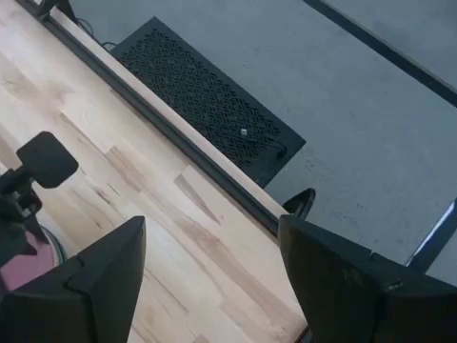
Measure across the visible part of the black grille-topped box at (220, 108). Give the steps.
Actual size ≈ 59.3 cm
Opposite edges: (134, 32), (283, 164)
Size in the image = √((283 − 134)² + (164 − 32)²) = 199 px
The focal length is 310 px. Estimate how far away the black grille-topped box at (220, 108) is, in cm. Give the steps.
Distance from the camera = focal length × actual size / size in the image = 310 × 59.3 / 199 = 92.4 cm
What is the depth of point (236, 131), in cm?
85.0
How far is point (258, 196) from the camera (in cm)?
50.6
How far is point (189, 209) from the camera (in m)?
0.505
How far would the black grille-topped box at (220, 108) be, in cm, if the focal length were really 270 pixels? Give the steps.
Distance from the camera = focal length × actual size / size in the image = 270 × 59.3 / 199 = 80.5 cm
